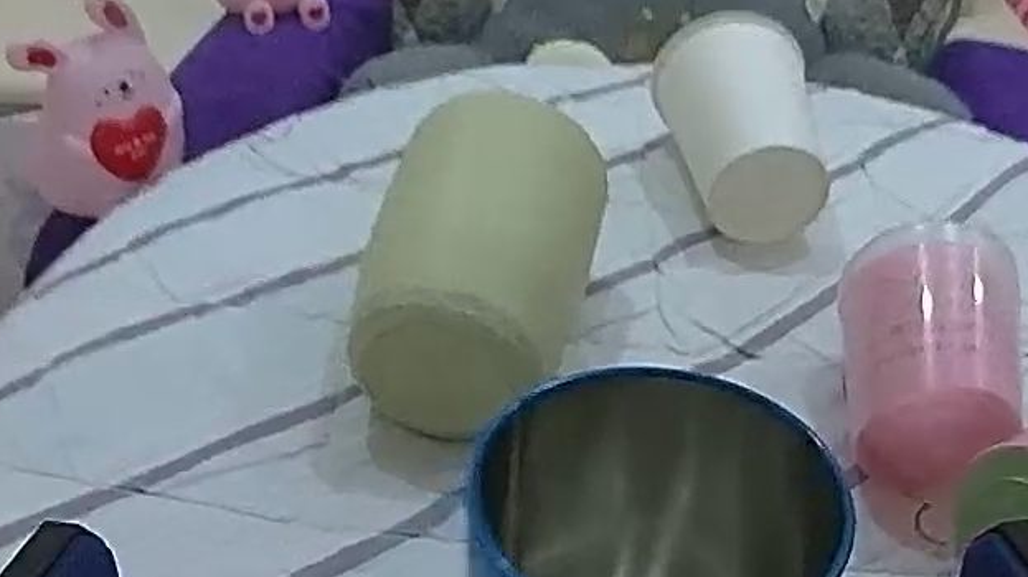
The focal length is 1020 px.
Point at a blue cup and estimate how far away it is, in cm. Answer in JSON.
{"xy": [659, 525], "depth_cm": 19.2}
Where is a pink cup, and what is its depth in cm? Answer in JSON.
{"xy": [926, 294], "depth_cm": 30.1}
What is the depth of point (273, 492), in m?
0.293
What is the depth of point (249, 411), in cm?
32.1
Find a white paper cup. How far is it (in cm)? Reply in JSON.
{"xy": [733, 94], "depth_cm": 41.5}
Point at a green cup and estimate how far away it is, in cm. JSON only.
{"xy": [476, 264], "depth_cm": 30.2}
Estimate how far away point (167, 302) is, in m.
0.366
